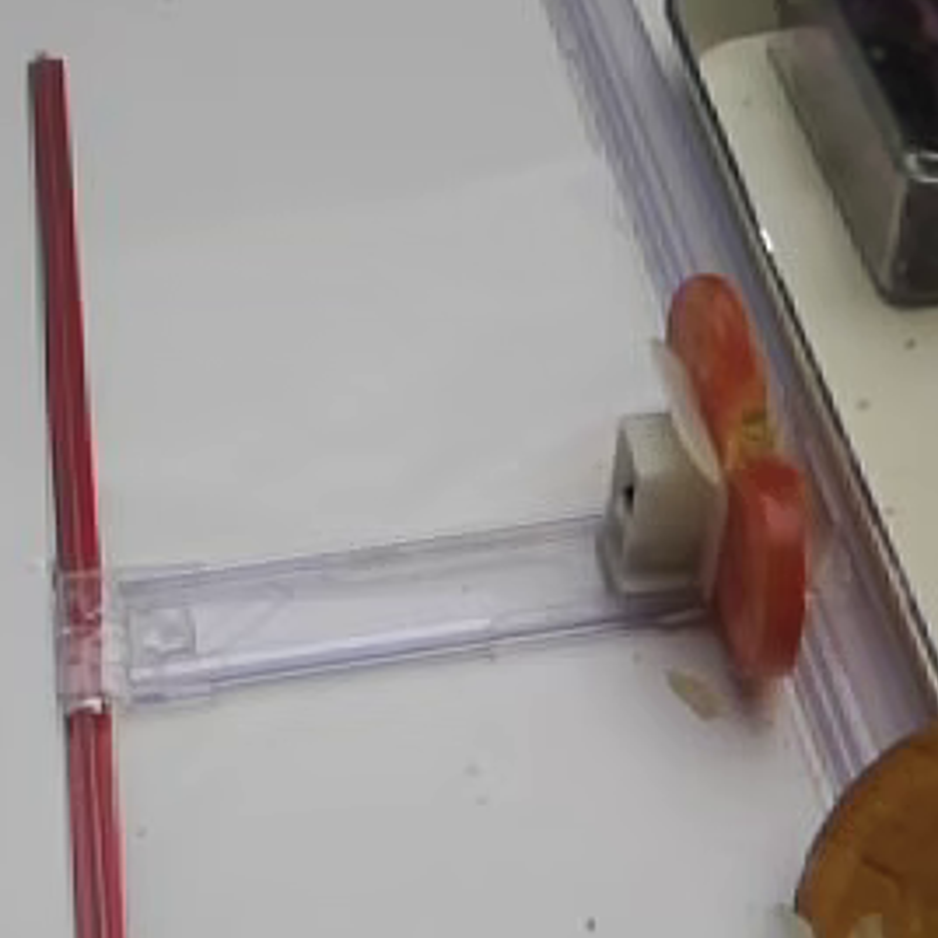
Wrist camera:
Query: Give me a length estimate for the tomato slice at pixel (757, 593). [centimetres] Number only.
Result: 4.7
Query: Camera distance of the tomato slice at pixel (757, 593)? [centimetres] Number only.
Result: 34.8
